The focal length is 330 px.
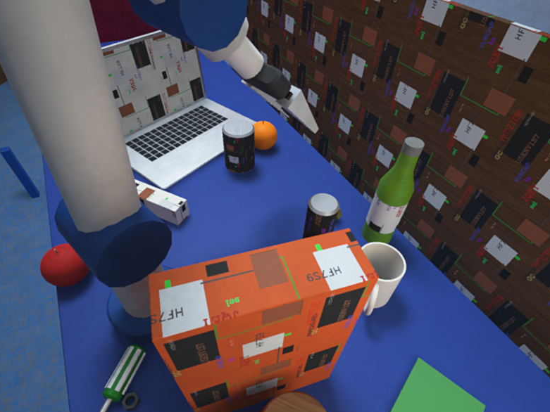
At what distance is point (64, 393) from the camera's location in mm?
1167

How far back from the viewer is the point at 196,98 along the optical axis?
38.93 inches

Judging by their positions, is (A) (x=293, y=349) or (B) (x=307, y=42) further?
(B) (x=307, y=42)

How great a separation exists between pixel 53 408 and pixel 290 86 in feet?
4.43

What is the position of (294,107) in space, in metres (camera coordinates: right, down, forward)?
(0.030, -0.148, 0.490)

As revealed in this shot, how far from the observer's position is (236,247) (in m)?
0.64

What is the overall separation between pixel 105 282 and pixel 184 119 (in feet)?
2.14

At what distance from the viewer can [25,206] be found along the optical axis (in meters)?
1.78

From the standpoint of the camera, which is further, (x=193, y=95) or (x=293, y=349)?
(x=193, y=95)

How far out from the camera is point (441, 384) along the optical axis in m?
0.48

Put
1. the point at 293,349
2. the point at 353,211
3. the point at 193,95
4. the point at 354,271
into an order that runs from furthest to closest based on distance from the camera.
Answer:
the point at 193,95 → the point at 353,211 → the point at 293,349 → the point at 354,271

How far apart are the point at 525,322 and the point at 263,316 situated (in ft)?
2.29

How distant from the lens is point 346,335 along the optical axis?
0.36m

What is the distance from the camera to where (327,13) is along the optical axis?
35.71 inches

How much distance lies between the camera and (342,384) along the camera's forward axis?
1.566ft

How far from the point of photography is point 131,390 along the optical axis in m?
0.46

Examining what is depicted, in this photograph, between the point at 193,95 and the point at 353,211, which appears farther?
the point at 193,95

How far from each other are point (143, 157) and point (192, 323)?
650 mm

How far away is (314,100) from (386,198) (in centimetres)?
63.5

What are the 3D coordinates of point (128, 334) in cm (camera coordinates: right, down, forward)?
(-21.7, 19.0, 48.5)

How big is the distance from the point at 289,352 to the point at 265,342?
2.16 inches

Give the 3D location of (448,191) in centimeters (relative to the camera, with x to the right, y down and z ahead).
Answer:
(39.9, -3.3, 74.4)

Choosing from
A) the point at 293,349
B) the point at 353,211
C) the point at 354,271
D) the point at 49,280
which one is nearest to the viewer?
the point at 354,271
